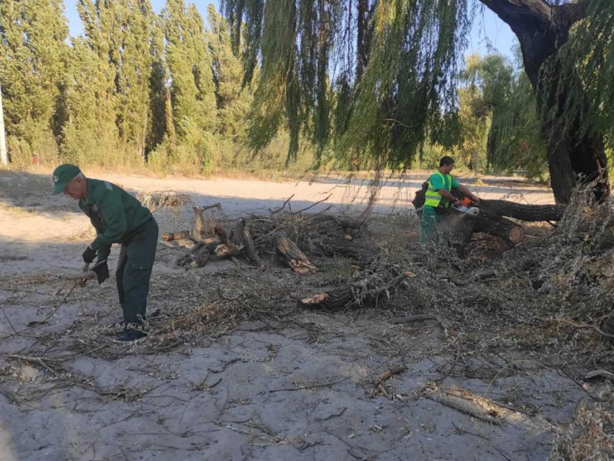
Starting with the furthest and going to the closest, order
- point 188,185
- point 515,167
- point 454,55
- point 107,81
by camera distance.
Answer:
1. point 107,81
2. point 188,185
3. point 515,167
4. point 454,55

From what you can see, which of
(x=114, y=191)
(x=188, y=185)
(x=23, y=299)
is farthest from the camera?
(x=188, y=185)

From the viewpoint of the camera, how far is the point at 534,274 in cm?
504

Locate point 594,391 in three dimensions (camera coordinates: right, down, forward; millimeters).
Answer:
(1853, 1035, 2963)

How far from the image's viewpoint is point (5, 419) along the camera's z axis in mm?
2992

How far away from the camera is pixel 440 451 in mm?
2538

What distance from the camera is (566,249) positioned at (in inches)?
174

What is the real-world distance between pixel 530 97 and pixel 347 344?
600 centimetres

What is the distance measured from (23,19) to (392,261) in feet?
70.9

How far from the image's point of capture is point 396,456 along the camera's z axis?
2524mm

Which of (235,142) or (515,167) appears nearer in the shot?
(515,167)

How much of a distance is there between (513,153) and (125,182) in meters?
13.1

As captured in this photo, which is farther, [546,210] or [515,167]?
[515,167]

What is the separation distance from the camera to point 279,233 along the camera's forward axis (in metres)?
7.12

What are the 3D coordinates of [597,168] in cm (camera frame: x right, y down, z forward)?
(431, -92, 681)

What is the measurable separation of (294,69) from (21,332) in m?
4.52

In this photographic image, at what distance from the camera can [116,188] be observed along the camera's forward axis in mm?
4071

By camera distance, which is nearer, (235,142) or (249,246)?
(249,246)

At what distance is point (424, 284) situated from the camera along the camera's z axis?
4.83 meters

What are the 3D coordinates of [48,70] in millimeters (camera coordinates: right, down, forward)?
(-10821, -6714, 20890)

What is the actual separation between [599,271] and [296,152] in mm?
4842

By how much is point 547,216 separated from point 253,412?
5.18 meters

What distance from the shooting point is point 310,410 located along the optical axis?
298cm
